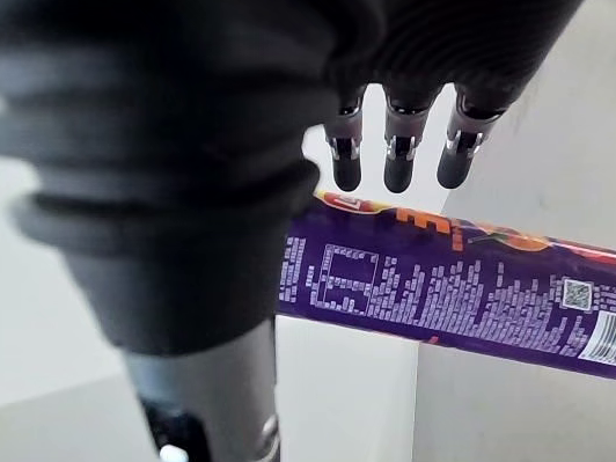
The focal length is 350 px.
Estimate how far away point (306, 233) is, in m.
0.145
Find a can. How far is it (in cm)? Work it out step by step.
Position in the image: (435, 279)
Edge pixels: (480, 352), (505, 228)
Span in the image = sqrt((505 - 480)^2 + (352 - 228)^2) = 126 px
Physical span: about 5.8 cm
Depth = focal length * physical span / span in the image = 350 * 5.8 / 126 = 16.1 cm
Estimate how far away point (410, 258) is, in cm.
14.8
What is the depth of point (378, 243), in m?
0.148
